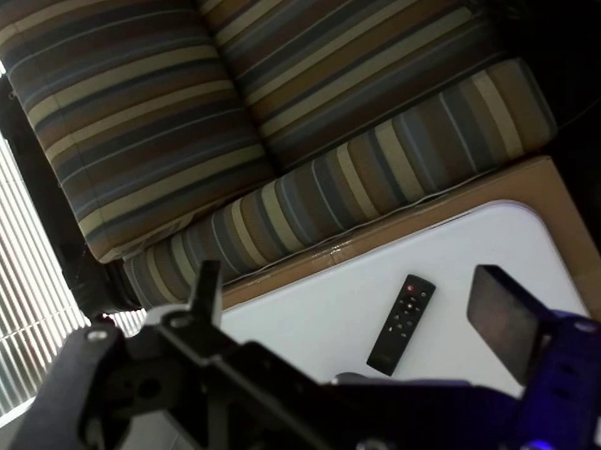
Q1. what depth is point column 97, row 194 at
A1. 75.0 cm

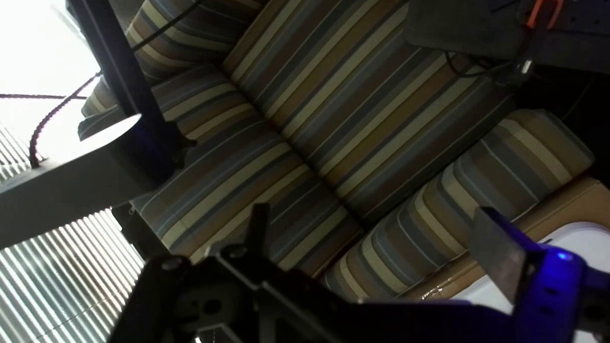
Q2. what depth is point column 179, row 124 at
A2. 86.9 cm

